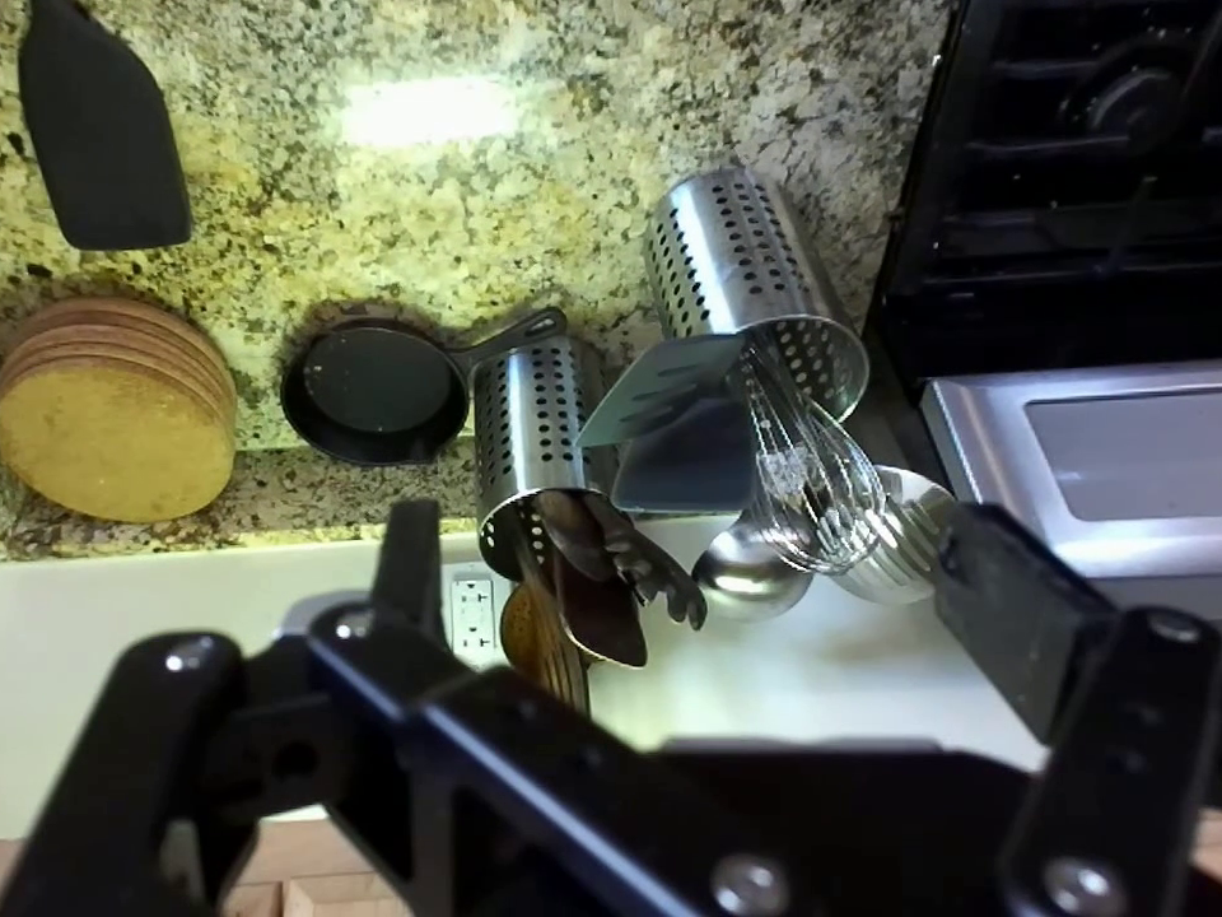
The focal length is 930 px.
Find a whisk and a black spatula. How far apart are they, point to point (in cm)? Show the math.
Whisk: pixel (817, 485), depth ≈ 62.8 cm
Black spatula: pixel (93, 99), depth ≈ 61.9 cm
Offset across the image ≈ 54.6 cm
Depth offset = 62.8 − 61.9 = 0.9 cm
Total distance = √(offset across the image² + depth offset²) = √(54.6² + 0.9²) = 54.6 cm
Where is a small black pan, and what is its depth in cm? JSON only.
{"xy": [377, 383], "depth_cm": 80.4}
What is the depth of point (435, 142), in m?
0.662
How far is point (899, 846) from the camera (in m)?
0.084
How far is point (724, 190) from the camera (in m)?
0.671
